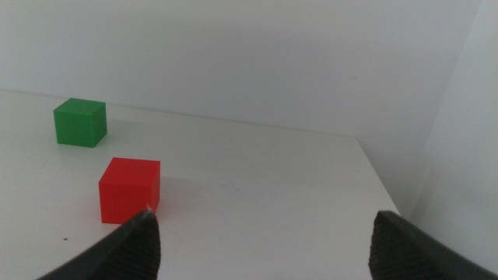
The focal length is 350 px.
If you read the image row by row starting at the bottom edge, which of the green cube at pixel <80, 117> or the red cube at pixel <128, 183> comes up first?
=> the red cube
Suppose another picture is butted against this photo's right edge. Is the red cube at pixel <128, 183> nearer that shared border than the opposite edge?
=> no
